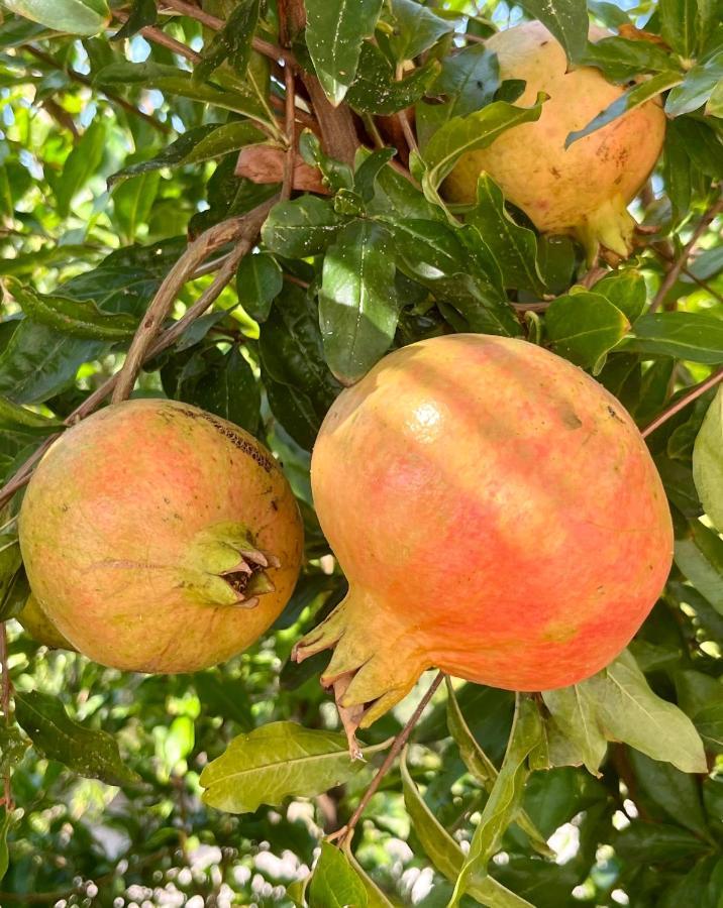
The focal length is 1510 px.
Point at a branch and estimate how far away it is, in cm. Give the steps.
Pixel: (179, 280)
Opposite edges: (112, 400), (270, 200)
Span in the image = √((270 - 112)² + (400 - 200)²) = 255 px
Actual span ≈ 7.8 cm
Distance from the camera = focal length · actual span / span in the image = 1510 · 7.8 / 255 = 46.2 cm
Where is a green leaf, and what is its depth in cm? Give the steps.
Pixel: (501, 795)
Opposite edges: (456, 904), (535, 704)
Span in the image = √((535 - 456)² + (904 - 704)²) = 215 px
Actual span ≈ 6.2 cm
Distance from the camera = focal length · actual span / span in the image = 1510 · 6.2 / 215 = 43.5 cm
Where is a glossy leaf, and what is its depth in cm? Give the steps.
Pixel: (278, 767)
Opposite edges: (201, 783), (383, 745)
Span in the image = √((383 - 201)² + (783 - 745)²) = 186 px
Actual span ≈ 5.8 cm
Distance from the camera = focal length · actual span / span in the image = 1510 · 5.8 / 186 = 47.1 cm
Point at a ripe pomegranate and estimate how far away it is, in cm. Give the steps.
Pixel: (483, 522)
Opposite edges: (368, 724), (567, 364)
Span in the image = √((567 - 368)² + (724 - 364)²) = 411 px
Actual span ≈ 10.4 cm
Distance from the camera = focal length · actual span / span in the image = 1510 · 10.4 / 411 = 38.2 cm
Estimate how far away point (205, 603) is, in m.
0.420
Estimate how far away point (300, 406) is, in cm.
51.0
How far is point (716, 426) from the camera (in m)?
0.439
